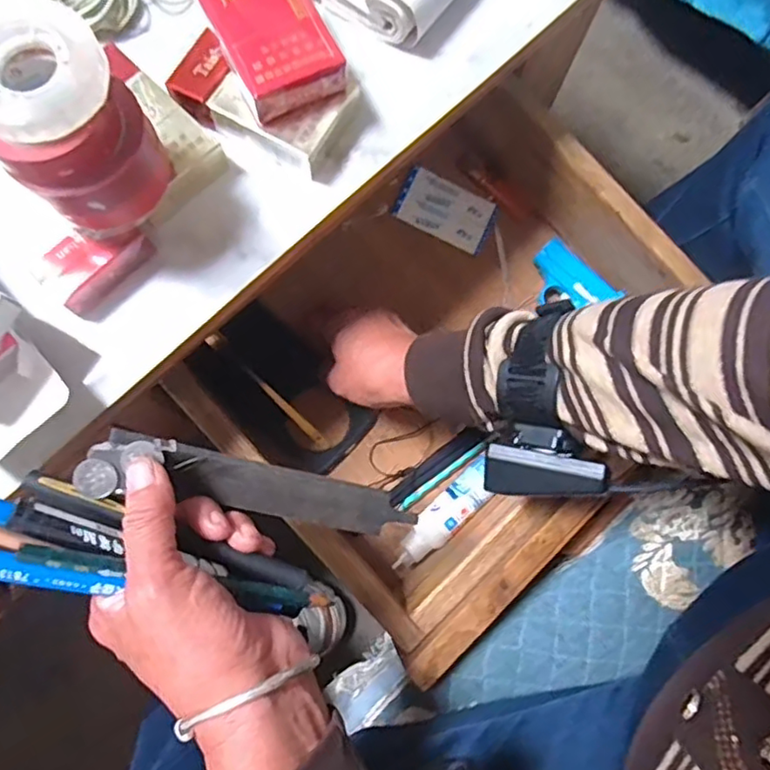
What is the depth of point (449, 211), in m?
0.550
